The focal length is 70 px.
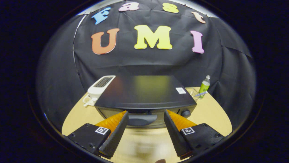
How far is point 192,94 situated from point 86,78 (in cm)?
103.0

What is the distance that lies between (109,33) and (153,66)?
61.1 cm

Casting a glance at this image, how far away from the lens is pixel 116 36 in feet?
1.802

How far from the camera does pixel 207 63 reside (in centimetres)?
61.3

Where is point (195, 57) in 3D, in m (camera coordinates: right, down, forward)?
(0.538, -0.295, 0.613)

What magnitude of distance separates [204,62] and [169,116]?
88.1 centimetres

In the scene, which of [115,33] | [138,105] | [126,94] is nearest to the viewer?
[138,105]

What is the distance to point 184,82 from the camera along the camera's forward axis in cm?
73.7

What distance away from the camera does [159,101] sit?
0.189 m

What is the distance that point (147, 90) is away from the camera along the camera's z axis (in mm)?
239

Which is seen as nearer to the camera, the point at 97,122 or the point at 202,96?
the point at 97,122

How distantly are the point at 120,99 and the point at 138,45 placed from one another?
598 mm

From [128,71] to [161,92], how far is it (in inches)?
20.67

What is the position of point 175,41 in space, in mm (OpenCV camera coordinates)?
(290, -453, 573)

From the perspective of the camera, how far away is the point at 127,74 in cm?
69.7

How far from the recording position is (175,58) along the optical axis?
0.637 m

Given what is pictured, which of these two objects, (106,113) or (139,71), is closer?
(106,113)

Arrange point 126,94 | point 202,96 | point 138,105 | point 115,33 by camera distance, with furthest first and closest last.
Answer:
point 115,33
point 202,96
point 126,94
point 138,105

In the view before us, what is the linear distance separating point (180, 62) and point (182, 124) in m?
0.703

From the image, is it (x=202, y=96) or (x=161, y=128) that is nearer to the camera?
(x=161, y=128)

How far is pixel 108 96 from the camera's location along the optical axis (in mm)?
208

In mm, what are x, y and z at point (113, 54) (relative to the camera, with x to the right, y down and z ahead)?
(-294, -293, 618)

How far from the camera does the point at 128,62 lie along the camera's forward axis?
654 mm
